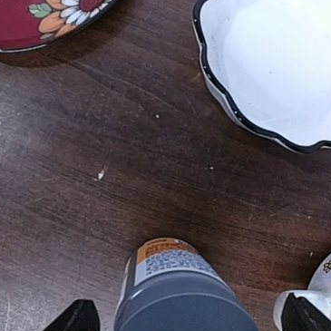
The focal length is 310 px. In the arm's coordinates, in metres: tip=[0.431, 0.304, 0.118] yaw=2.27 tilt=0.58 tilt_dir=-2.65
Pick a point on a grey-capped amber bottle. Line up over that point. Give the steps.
Grey-capped amber bottle: at (181, 322)
Going straight down, the gripper lands at: (190, 315)
Gap right in the image ≈ -0.004 m
Gap up in the image ≈ 0.000 m
Image right, in the arm's axes = (cos(yaw), sin(yaw)) = (cos(2.27), sin(2.27)) = (-0.644, 0.765)
Image up, in the arm's axes = (-sin(yaw), cos(yaw)) = (-0.765, -0.644)
Move = gap right × image right + gap up × image up = -0.004 × (-0.644, 0.765) + 0.000 × (-0.765, -0.644) = (0.003, -0.003) m
New position = tip + move = (0.431, 0.304) + (0.003, -0.003) = (0.434, 0.301) m
Distance to move = √(0.003² + (-0.003)²) = 0.004 m
Lined up already (within 0.02 m)? 0.004 < 0.02, so yes
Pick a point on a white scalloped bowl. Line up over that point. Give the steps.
White scalloped bowl: at (290, 49)
Going straight down, the gripper lands at: (190, 315)
Gap right in the image ≈ 0.088 m
Gap up in the image ≈ 0.145 m
Image right, in the arm's axes = (cos(yaw), sin(yaw)) = (cos(2.27), sin(2.27)) = (-0.644, 0.765)
Image up, in the arm's axes = (-sin(yaw), cos(yaw)) = (-0.765, -0.644)
Move = gap right × image right + gap up × image up = 0.088 × (-0.644, 0.765) + 0.145 × (-0.765, -0.644) = (-0.168, -0.026) m
New position = tip + move = (0.431, 0.304) + (-0.168, -0.026) = (0.263, 0.278) m
Distance to move = √((-0.168)² + (-0.026)²) = 0.170 m
Lined up already (within 0.02 m)? 0.170 ≥ 0.02, so no
